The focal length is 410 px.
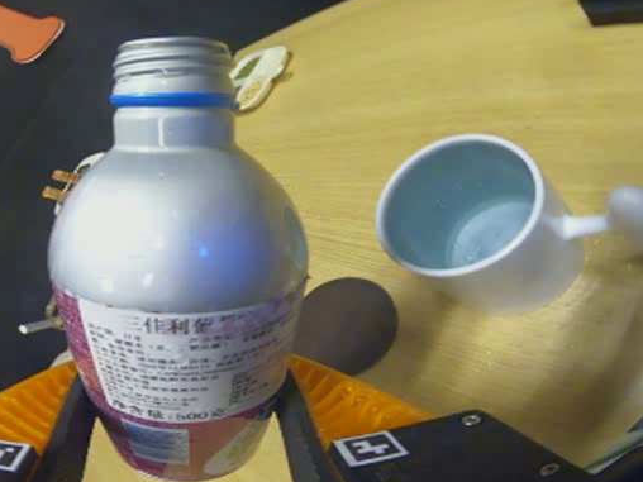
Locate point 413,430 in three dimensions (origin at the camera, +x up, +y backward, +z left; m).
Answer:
(-0.048, -0.084, -0.025)

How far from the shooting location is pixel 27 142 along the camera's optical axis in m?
0.507

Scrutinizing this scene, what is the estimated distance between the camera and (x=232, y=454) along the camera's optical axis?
0.376ft

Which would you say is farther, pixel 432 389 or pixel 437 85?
pixel 437 85

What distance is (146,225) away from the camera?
0.230 ft

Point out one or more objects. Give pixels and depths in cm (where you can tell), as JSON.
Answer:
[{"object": "dark round coaster", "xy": [348, 320], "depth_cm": 26.5}, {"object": "white cup", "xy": [474, 219]}, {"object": "bottle", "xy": [179, 251], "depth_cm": 7.1}, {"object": "wooden table", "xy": [489, 74]}]

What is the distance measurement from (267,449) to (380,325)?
12.0 cm

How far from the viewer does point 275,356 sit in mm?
98

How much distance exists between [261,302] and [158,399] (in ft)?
0.122

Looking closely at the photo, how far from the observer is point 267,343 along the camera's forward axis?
3.58 inches

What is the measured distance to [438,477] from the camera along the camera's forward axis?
67 mm

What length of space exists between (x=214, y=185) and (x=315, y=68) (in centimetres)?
40.2

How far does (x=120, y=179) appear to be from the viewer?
0.073 meters

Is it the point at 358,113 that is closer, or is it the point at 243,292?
the point at 243,292

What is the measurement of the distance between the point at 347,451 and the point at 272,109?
437mm

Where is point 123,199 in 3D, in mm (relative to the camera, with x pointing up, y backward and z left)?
(9, -71, 37)

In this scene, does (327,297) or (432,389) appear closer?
(432,389)

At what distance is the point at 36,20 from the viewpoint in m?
0.451
